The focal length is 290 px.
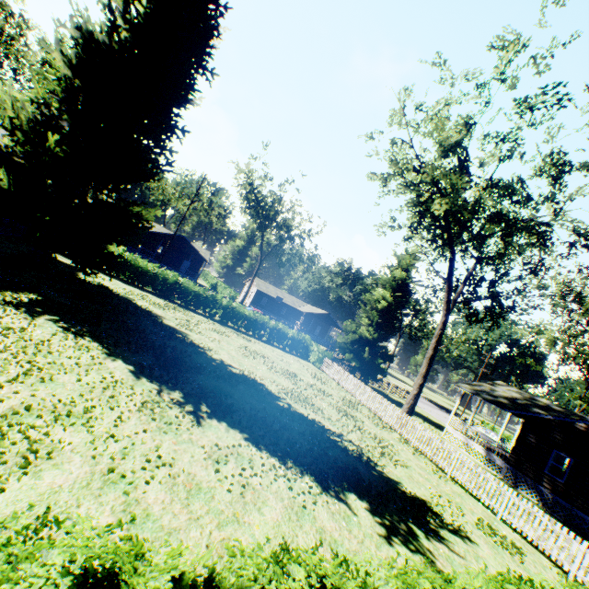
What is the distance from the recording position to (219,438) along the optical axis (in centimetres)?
802

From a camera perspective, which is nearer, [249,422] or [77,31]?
[249,422]

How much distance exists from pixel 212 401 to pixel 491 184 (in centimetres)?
1763

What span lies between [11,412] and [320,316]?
193ft

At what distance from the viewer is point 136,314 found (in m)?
15.9

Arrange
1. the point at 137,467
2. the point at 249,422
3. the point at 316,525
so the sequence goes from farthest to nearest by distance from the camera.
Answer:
the point at 249,422 > the point at 316,525 > the point at 137,467

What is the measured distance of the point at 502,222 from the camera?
61.4 ft

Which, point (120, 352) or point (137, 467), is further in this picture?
point (120, 352)

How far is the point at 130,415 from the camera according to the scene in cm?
709

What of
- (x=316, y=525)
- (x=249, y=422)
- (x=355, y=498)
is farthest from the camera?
(x=249, y=422)

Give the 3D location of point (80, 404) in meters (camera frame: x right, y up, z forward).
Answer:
(-4.79, -2.46, 6.60)

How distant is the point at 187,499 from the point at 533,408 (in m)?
27.0

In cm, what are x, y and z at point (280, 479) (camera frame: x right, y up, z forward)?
(-37, -475, 757)

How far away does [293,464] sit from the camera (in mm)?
8453

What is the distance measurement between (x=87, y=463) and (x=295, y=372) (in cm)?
1703

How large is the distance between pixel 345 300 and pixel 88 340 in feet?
231

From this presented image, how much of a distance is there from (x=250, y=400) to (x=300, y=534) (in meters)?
6.11

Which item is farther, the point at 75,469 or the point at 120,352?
the point at 120,352

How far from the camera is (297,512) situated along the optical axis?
262 inches

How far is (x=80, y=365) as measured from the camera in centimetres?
805

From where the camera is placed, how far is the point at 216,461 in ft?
22.8

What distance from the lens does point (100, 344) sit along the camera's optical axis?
10078mm

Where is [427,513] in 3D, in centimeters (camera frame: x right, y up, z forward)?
(440, -726, 973)
